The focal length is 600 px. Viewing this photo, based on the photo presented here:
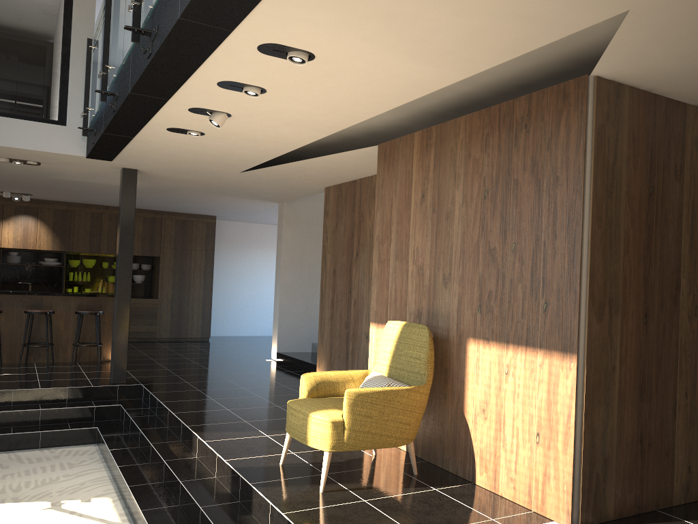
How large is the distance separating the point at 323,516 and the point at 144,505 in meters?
1.74

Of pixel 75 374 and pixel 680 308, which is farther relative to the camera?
pixel 75 374

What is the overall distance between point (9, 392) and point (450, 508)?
5423 mm

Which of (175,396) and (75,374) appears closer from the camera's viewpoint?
(175,396)

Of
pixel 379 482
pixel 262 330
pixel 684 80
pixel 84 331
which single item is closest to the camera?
pixel 684 80

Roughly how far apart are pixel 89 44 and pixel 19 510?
4.50 meters

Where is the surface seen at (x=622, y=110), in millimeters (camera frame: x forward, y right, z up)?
(3741, 1694, 986)

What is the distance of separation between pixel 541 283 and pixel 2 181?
8.68 metres

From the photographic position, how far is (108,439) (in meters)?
6.32

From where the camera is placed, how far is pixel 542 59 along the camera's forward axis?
167 inches

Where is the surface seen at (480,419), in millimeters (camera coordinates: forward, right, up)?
(4267, 931, -1051)

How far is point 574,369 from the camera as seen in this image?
3583 mm

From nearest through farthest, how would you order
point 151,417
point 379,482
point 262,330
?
1. point 379,482
2. point 151,417
3. point 262,330

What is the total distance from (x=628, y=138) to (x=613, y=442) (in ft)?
6.18

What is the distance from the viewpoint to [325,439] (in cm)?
402

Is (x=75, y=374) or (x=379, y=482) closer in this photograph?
(x=379, y=482)

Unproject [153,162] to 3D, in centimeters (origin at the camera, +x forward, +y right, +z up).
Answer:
(709, -230, 127)

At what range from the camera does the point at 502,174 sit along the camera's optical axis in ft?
13.8

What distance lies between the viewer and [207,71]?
3870 millimetres

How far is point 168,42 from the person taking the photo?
3367mm

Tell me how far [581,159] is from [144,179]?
253 inches

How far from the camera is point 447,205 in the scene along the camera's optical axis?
472 centimetres

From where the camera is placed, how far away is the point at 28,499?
16.6ft
